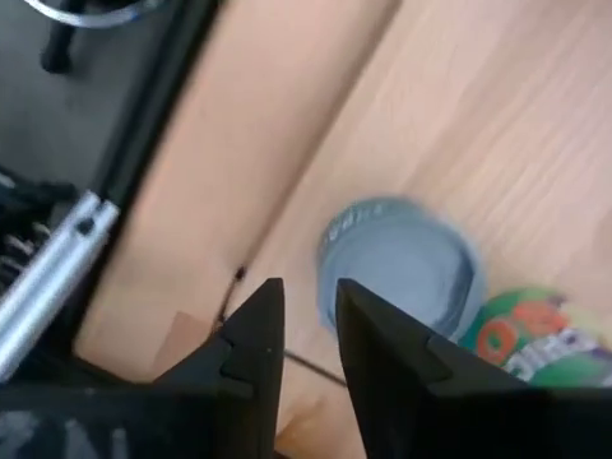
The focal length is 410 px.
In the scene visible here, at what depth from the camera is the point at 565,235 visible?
0.625 ft

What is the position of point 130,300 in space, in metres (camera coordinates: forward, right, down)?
(0.244, -0.108, 0.044)

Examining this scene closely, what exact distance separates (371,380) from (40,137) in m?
1.133

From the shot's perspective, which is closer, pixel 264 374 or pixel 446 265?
pixel 264 374

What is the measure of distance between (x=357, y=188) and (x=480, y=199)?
0.054 metres

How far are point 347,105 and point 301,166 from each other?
5.9 centimetres

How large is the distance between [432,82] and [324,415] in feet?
0.606

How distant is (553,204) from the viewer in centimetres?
18.6

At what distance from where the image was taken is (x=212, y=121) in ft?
0.713

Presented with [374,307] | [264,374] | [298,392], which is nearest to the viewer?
[264,374]

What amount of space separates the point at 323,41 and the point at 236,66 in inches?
1.81

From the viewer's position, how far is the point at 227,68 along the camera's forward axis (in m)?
0.210

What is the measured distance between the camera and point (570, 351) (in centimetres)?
15.4

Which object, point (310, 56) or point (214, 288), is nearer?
point (310, 56)

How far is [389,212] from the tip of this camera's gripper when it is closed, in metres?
0.082

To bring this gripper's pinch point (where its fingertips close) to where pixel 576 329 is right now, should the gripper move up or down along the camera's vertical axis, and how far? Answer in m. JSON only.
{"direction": "down", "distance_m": 0.020}

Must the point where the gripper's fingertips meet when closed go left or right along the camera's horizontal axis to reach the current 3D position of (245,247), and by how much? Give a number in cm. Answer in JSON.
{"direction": "left", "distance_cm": 3.7}

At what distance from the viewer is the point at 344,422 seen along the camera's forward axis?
241mm

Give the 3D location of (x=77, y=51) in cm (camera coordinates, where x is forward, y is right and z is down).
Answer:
(90.3, -53.3, -41.5)

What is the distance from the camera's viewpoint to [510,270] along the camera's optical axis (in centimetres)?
19.4

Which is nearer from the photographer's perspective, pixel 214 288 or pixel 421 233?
pixel 421 233

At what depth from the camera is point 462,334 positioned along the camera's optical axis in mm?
196

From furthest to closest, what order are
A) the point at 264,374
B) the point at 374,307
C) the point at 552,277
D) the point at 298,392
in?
the point at 298,392 → the point at 552,277 → the point at 374,307 → the point at 264,374

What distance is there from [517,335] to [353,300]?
116mm

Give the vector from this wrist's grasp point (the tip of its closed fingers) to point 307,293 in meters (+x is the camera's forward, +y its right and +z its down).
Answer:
(0.083, -0.001, 0.012)

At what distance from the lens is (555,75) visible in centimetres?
17.1

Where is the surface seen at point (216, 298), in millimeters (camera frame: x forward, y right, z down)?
(245, -55, 42)
